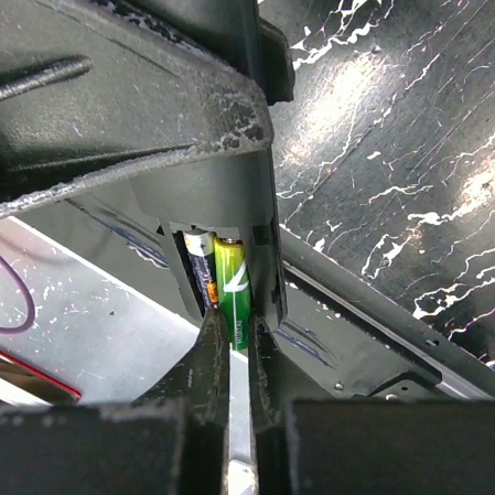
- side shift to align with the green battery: 0.4 cm left
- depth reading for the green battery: 12.8 cm
